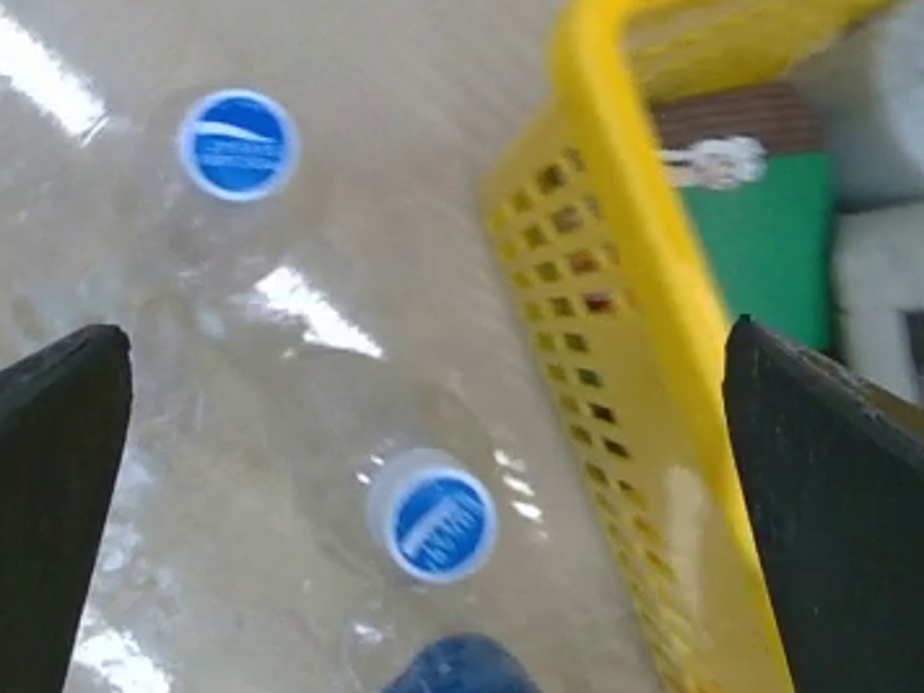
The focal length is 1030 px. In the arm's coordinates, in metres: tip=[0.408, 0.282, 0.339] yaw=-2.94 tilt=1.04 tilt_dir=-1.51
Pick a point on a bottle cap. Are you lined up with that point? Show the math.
Bottle cap: at (237, 136)
Where the gripper would land if lowered straight down: (269, 359)
Gap right in the image ~ -0.024 m
Gap up in the image ~ 0.052 m
Image right, in the arm's axes = (cos(yaw), sin(yaw)) = (cos(-2.94), sin(-2.94)) = (-0.980, -0.200)
Image up, in the arm's axes = (-sin(yaw), cos(yaw)) = (0.200, -0.980)
Move = gap right * image right + gap up * image up = -0.024 * (-0.980, -0.200) + 0.052 * (0.200, -0.980) = (0.034, -0.046) m
Target = tip + move = (0.408, 0.282) + (0.034, -0.046) = (0.442, 0.236) m
Distance to move = sqrt(0.034**2 + (-0.046)**2) = 0.057 m
Lined up (within 0.02 m)? 0.057 >= 0.02, so no
